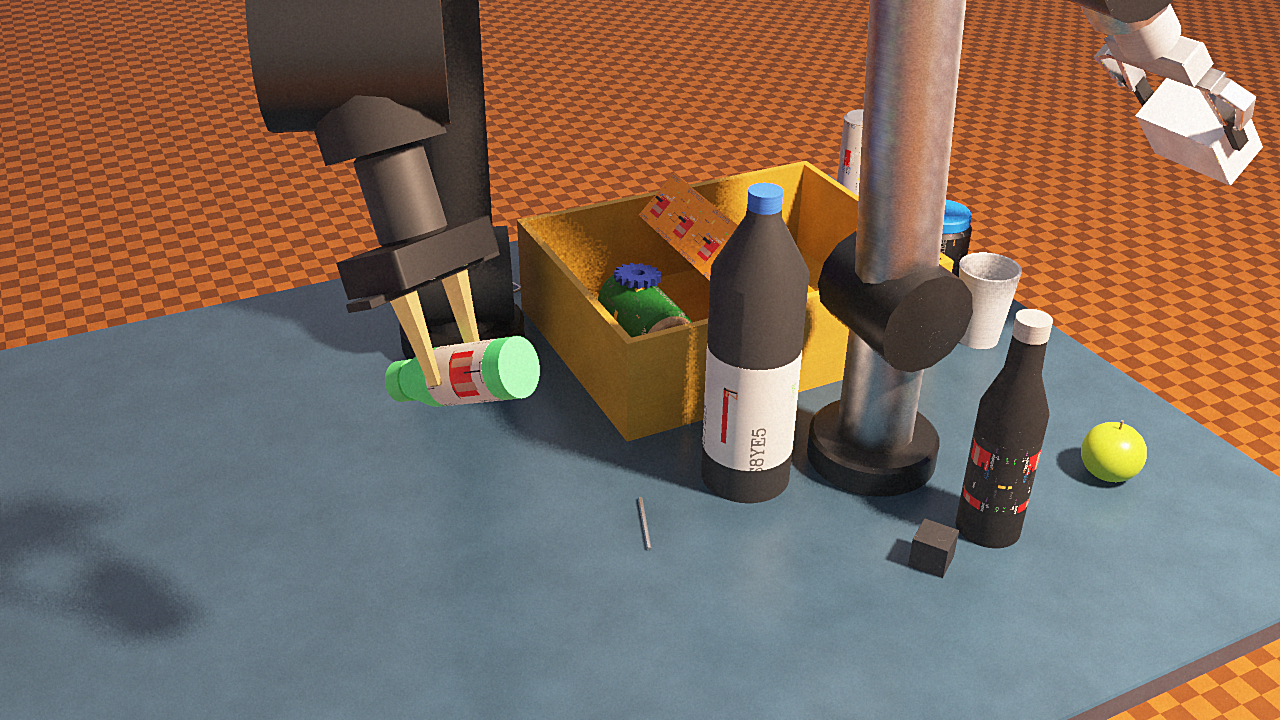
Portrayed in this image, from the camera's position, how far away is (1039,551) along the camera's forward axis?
3.598 feet

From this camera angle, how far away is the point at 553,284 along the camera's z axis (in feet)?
4.350

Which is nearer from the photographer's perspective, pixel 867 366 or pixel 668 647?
pixel 668 647

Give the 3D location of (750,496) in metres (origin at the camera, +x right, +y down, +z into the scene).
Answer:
(0.107, 0.132, 1.146)

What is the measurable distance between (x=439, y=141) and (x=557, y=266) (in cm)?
20.5

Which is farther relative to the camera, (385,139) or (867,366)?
(867,366)

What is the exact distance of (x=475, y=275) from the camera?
4.220ft

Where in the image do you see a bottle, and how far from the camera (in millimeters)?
(469, 373), 801 millimeters

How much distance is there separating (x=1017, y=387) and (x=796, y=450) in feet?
0.886

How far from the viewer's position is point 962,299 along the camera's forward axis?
3.509 ft

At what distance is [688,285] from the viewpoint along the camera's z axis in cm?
150.0

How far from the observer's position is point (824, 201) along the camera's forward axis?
1.507 m

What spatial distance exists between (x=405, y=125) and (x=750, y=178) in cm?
79.6

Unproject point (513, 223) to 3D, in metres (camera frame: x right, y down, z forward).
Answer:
(-0.334, -0.360, 3.136)

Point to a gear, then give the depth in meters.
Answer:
(637,275), 1.355 meters

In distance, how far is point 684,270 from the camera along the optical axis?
1.530 metres

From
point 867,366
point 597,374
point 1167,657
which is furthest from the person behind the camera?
point 597,374

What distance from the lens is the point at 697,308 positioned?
145.3 cm

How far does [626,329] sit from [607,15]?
11.685 ft
